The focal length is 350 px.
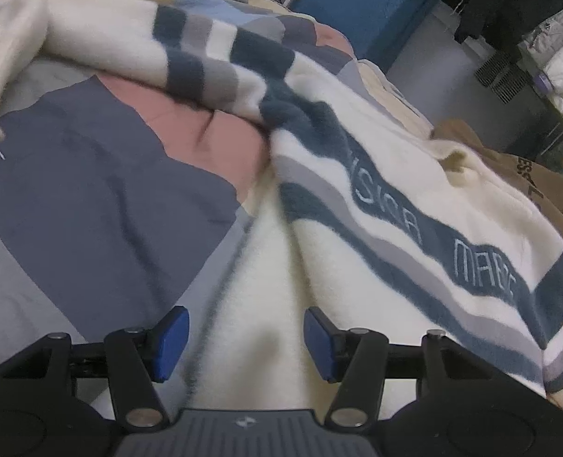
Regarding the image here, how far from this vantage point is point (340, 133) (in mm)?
324

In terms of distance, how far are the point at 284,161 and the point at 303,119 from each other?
0.236ft

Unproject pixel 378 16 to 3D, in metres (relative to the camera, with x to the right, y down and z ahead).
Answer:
(0.443, -0.919, 1.283)

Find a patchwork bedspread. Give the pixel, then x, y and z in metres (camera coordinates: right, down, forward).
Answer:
[62, 202], at (-0.122, -0.015, 0.169)

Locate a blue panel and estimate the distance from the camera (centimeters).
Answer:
(355, 7), 128.9 centimeters

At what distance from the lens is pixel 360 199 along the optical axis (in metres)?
0.32

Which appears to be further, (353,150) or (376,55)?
(376,55)

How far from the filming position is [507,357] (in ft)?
0.97

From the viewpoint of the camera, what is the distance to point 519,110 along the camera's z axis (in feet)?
6.03

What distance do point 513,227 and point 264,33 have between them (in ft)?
1.67

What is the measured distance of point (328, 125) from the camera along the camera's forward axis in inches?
12.71

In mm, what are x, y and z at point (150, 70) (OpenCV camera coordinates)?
(-112, -140, 270)

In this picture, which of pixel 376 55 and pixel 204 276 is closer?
pixel 204 276

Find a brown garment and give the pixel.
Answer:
(537, 184)

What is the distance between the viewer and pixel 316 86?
0.38m

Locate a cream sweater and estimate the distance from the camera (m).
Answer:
(411, 184), 0.408 m

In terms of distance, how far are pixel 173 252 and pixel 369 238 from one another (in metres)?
0.16

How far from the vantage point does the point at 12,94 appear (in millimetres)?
190

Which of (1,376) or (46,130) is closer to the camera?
(1,376)

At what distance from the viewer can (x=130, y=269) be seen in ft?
0.58

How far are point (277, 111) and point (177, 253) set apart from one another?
172 mm
